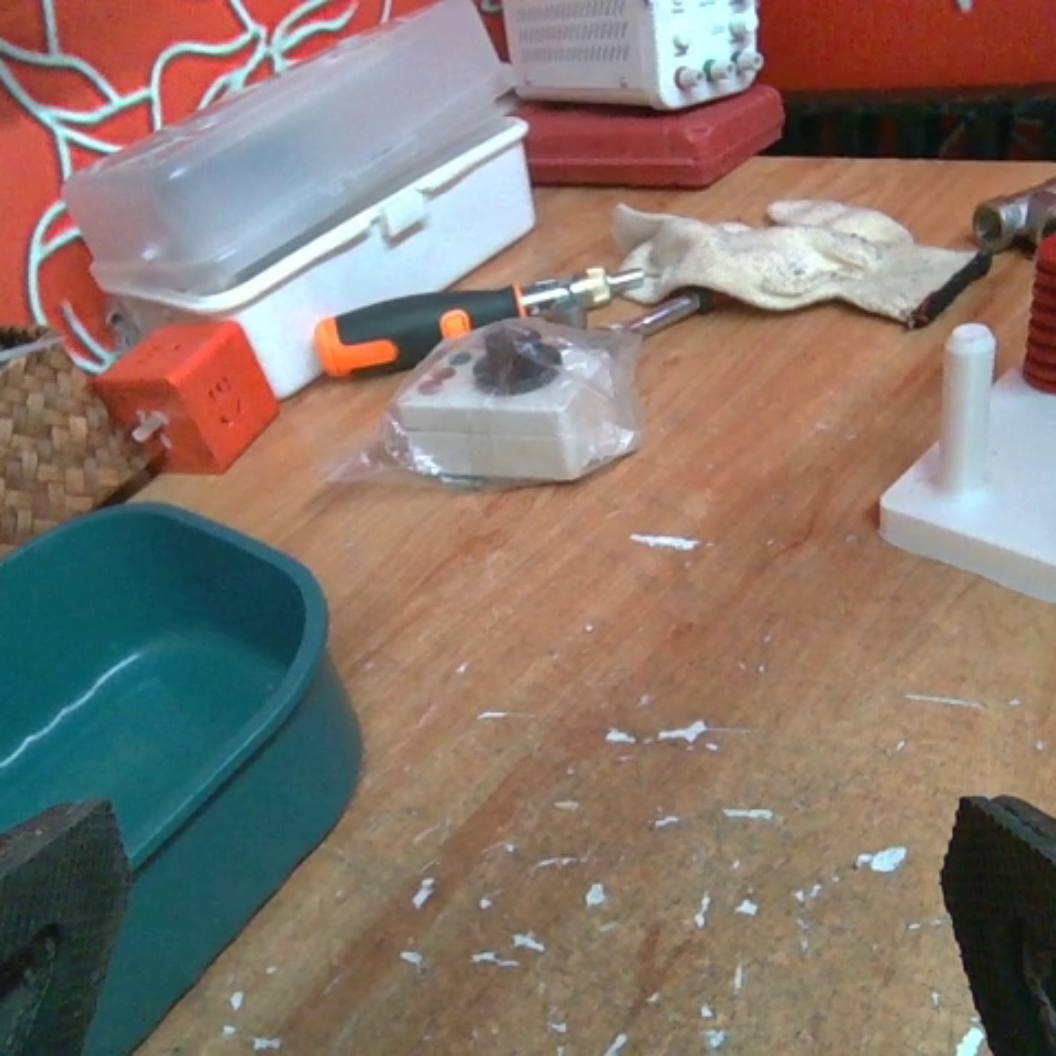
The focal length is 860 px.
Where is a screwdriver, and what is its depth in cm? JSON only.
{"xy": [377, 339], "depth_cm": 47.0}
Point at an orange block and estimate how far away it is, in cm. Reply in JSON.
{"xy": [192, 390], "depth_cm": 42.7}
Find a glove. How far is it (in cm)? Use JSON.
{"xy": [823, 251], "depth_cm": 44.4}
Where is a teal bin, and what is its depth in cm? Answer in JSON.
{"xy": [139, 661], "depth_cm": 33.8}
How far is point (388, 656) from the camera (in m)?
0.317
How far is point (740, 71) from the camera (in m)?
0.598
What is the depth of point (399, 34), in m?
0.501
